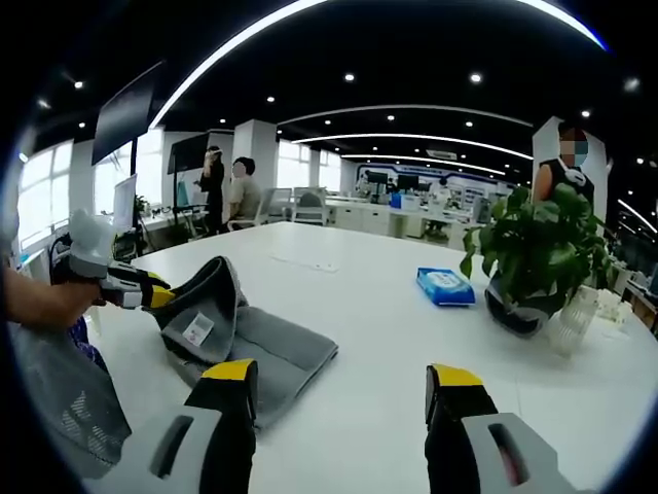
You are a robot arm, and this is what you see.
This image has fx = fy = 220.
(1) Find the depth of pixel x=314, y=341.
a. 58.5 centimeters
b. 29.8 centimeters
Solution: b. 29.8 centimeters
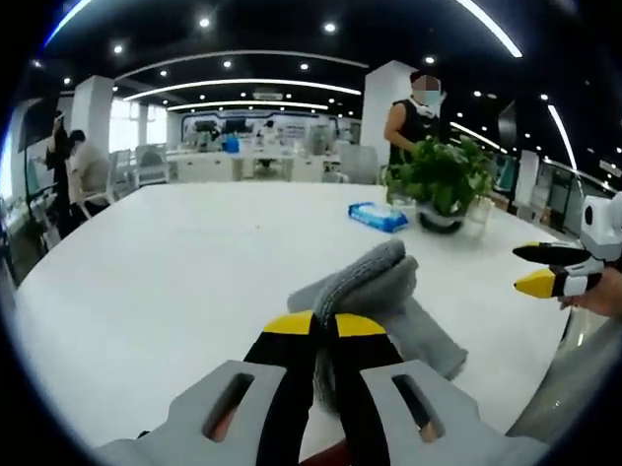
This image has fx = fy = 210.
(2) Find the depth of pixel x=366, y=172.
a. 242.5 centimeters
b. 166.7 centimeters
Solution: a. 242.5 centimeters
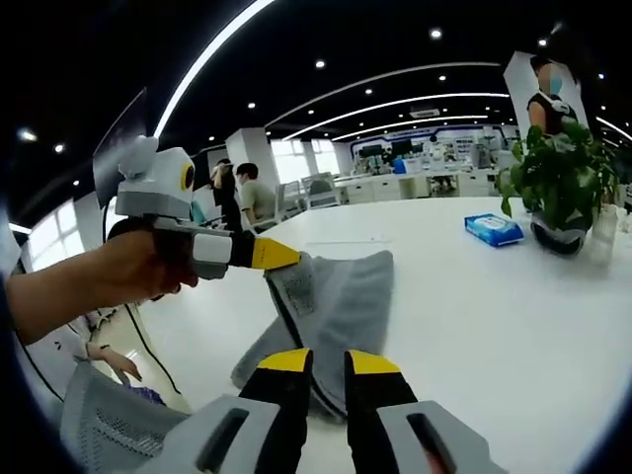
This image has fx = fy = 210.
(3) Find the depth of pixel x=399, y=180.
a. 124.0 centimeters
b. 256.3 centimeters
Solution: b. 256.3 centimeters
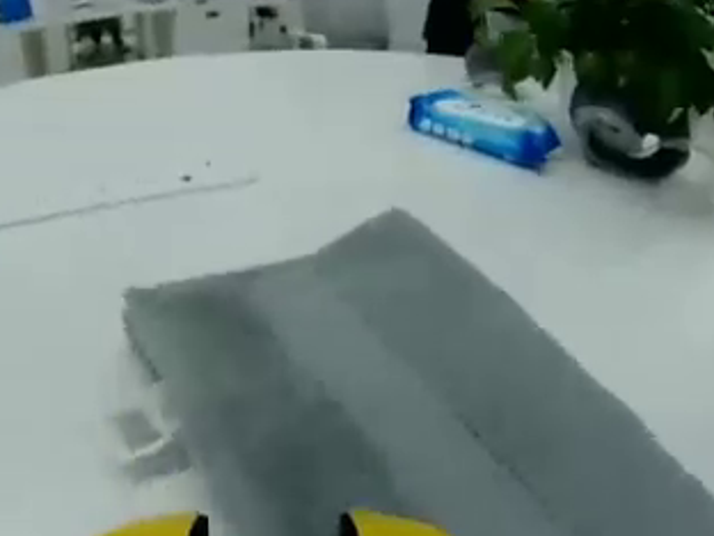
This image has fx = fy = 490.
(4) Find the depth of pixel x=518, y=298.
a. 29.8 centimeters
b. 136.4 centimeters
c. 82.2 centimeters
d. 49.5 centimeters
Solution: a. 29.8 centimeters
